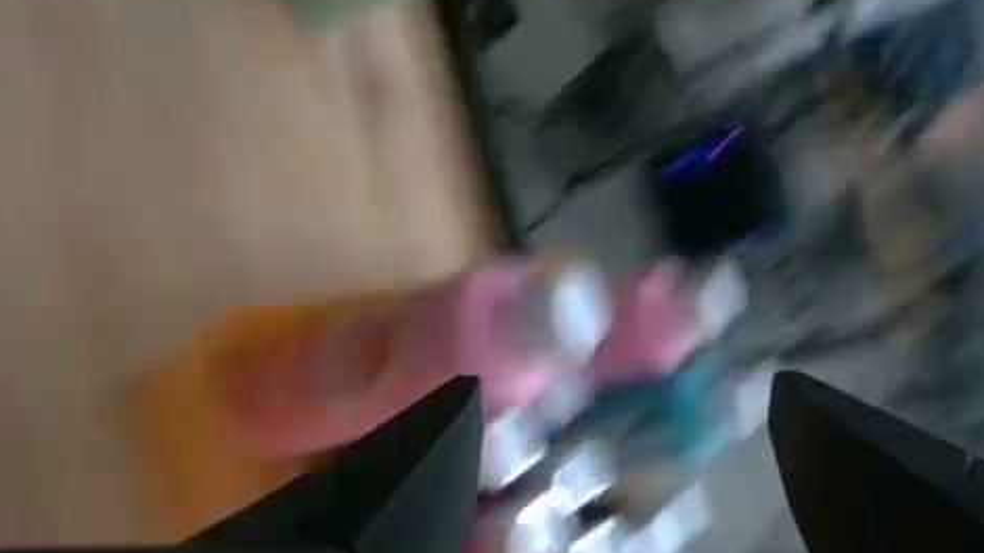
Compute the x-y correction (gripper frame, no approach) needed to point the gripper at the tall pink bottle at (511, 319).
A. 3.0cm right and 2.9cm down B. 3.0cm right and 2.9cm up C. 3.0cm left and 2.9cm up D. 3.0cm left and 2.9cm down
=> D
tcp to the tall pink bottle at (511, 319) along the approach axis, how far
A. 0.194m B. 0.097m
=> B
